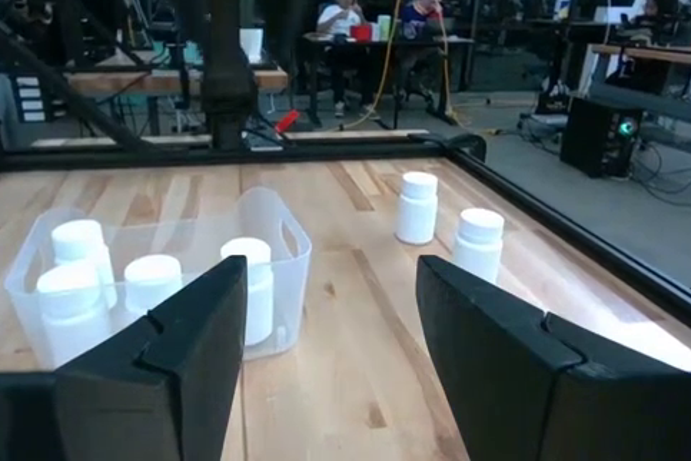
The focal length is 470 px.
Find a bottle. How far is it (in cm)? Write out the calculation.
Location: (417, 219)
Endpoints: (414, 244), (422, 171)
Apparent span = √((422 − 414)² + (244 − 171)²) = 73 px
Physical span ≈ 7.9 cm
Distance from the camera = focal length × physical span / apparent span = 470 × 7.9 / 73 = 50.9 cm
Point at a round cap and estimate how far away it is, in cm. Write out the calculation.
Location: (479, 231)
Endpoints: (459, 226), (502, 226)
Apparent span = 502 − 459 = 43 px
Physical span ≈ 3.5 cm
Distance from the camera = focal length × physical span / apparent span = 470 × 3.5 / 43 = 38.3 cm
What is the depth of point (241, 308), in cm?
9.4
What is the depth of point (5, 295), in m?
0.410
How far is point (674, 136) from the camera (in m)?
2.967
